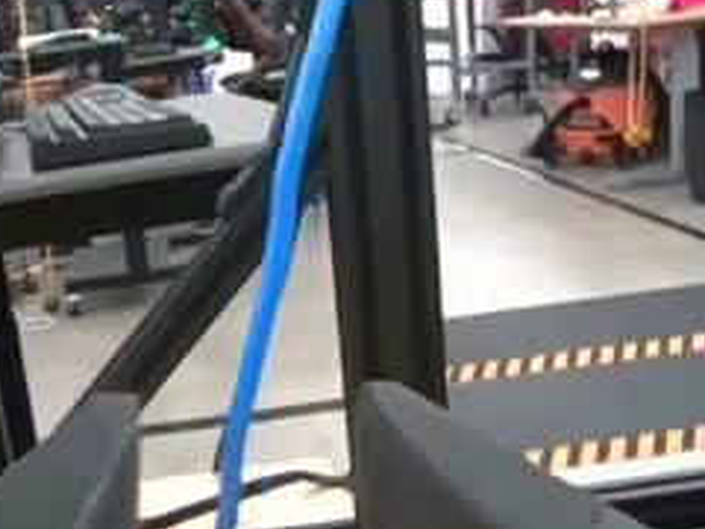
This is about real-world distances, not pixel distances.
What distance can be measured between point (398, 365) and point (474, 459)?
11.97 inches

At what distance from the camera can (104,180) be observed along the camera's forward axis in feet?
2.477

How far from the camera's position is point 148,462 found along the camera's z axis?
208.0 cm

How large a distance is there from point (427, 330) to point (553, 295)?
8.763 ft

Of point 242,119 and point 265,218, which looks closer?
point 265,218

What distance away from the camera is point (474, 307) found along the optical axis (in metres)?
2.951

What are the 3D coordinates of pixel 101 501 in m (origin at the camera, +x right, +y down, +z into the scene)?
(-0.020, 0.019, 0.074)

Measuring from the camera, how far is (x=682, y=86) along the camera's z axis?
412.2 cm

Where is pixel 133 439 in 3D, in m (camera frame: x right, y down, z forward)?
(-0.021, 0.017, 0.088)

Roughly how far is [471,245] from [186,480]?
3095 millimetres

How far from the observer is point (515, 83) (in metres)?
5.667

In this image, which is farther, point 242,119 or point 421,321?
point 242,119

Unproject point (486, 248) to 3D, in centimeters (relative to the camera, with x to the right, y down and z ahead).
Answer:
(45.6, -5.7, 354.6)

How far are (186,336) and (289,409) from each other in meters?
2.036

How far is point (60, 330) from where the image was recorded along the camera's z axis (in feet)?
9.904

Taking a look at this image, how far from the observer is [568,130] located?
15.384 feet

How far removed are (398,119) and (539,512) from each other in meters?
0.301

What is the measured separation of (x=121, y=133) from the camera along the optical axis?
2.570 ft

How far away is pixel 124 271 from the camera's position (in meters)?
3.424

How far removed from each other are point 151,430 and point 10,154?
1495 millimetres
